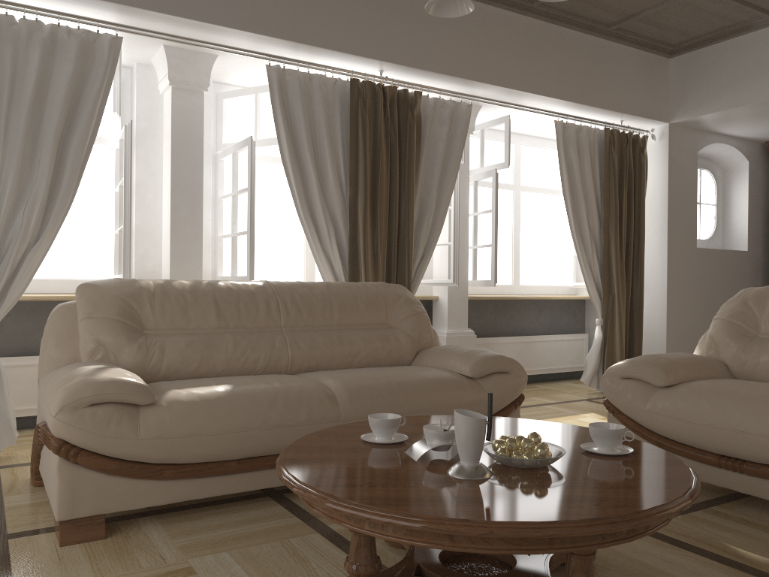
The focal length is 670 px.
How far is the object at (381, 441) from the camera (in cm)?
208.8
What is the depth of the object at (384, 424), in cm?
209.3
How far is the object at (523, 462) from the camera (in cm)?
183.6
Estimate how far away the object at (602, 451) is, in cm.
197.7
